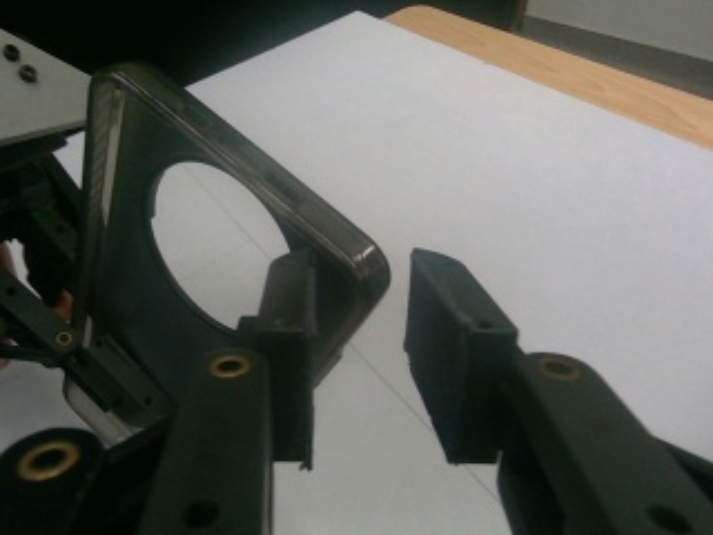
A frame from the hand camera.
- How far into the scene is pixel (248, 123), counting from the camera? Round it. Write numbers in words.
- forty-five centimetres
- What's the depth to pixel (108, 344)? Round it. Write numbers in words.
- seventeen centimetres
- camera to pixel (41, 373) distance pls
Round it. Write numbers in words.
- twenty-nine centimetres
- How far back from the lens is pixel (513, 284)? Round it. Write numbers in words.
- thirty-one centimetres
- Between pixel (687, 52) and pixel (636, 391), which is at greater depth?
- pixel (687, 52)
- What depth does the camera see pixel (486, 197) at? Round it. Write numbers in words.
- thirty-six centimetres
